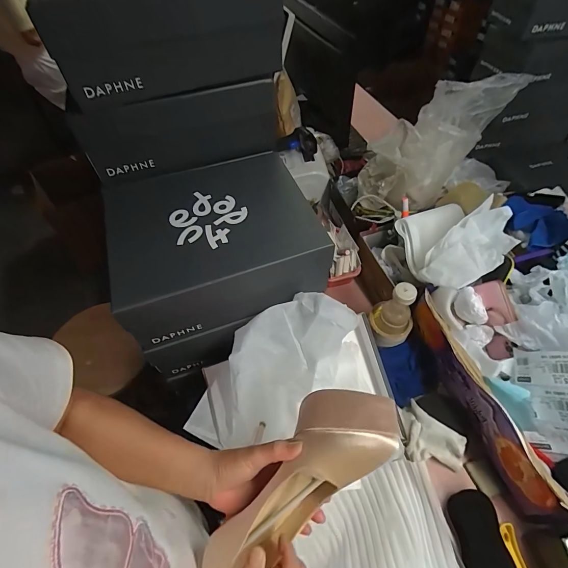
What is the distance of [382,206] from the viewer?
868 mm

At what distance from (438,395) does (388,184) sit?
0.48 m

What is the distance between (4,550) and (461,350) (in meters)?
0.61

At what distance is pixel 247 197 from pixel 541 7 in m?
0.79

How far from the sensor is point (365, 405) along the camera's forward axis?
35.5 cm

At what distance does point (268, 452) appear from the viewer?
35.3 centimetres

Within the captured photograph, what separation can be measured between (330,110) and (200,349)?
1031mm

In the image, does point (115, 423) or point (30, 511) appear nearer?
point (30, 511)

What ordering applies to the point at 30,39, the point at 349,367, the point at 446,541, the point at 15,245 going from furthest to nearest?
the point at 15,245, the point at 30,39, the point at 349,367, the point at 446,541

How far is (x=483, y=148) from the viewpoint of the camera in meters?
0.99

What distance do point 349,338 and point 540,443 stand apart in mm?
331

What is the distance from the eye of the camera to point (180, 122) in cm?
50.6

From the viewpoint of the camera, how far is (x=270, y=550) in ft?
1.18

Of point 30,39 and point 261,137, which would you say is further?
point 30,39

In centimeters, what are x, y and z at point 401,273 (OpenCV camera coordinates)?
(26.0, -2.3, 72.6)

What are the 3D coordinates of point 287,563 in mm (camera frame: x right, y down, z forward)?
(4, 271, 318)

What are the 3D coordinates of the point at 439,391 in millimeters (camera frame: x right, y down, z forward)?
(310, 214, 654)

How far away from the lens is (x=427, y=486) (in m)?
0.45

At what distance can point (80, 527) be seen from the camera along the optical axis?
22.4cm

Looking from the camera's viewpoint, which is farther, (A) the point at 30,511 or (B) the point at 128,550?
(B) the point at 128,550

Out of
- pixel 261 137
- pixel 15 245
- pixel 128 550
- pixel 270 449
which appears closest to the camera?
pixel 128 550

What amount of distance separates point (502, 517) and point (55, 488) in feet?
2.13

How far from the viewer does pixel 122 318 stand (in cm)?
41.4
